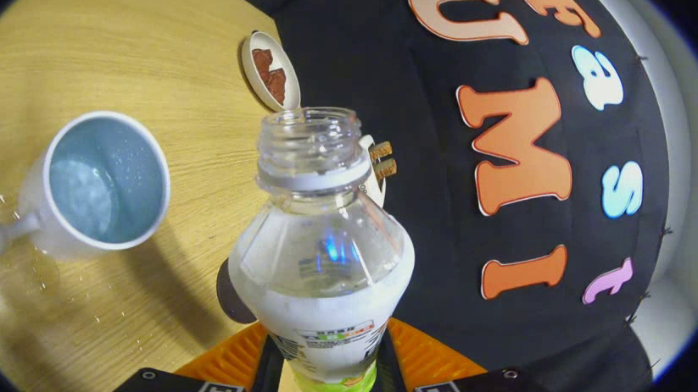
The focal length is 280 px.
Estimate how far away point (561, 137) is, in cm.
53.1
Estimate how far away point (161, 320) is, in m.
0.212
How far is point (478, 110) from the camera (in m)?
0.576
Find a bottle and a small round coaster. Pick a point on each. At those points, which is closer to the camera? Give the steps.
Bottle: at (321, 262), depth ≈ 7.8 cm
Small round coaster: at (272, 72), depth ≈ 51.1 cm
Compare the depths: 7.8 < 51.1
Closer to the camera: bottle
